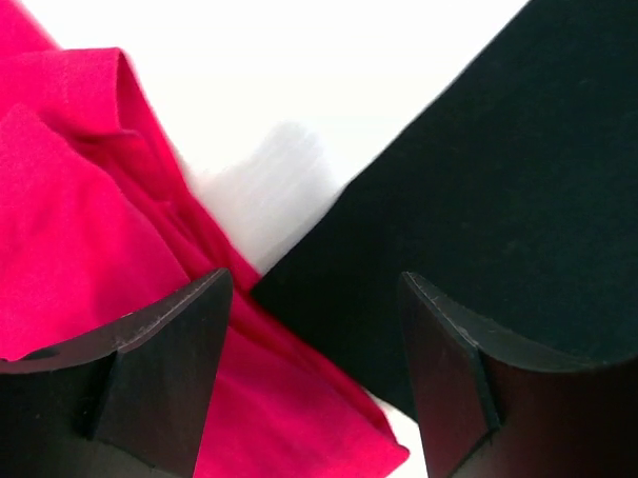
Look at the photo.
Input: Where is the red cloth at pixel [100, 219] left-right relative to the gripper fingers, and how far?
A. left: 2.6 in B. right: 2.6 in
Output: A
